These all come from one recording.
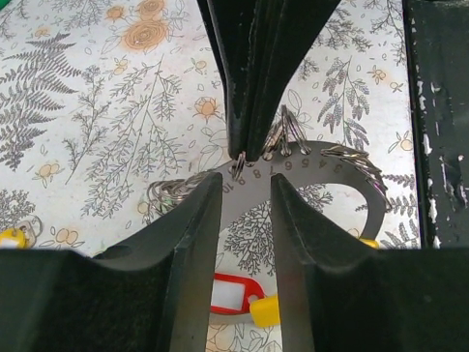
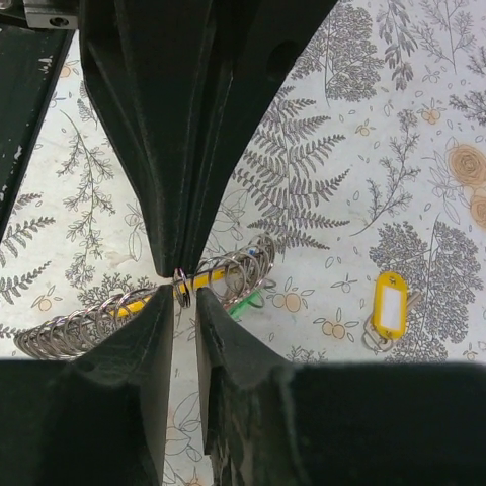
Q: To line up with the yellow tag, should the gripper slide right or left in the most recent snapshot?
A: right
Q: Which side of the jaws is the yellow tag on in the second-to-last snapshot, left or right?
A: left
